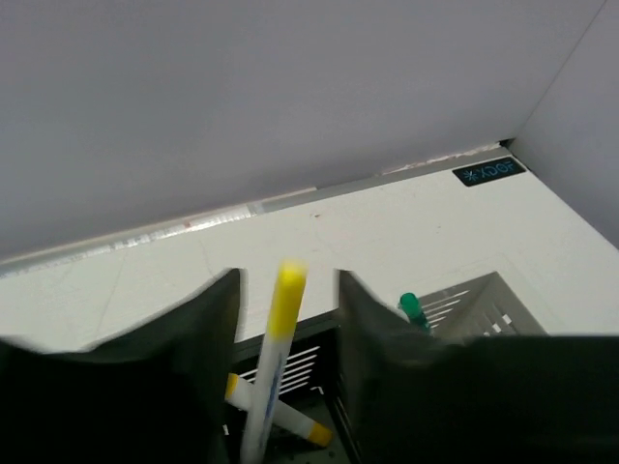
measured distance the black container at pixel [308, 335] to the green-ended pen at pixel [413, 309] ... 0.062 meters
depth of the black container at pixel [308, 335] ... 0.200 meters
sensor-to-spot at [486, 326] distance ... 0.258 meters
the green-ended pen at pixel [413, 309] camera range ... 0.214 meters
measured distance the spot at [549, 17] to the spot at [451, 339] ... 0.389 meters
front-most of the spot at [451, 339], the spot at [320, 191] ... the spot at [451, 339]
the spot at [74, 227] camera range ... 0.386 meters
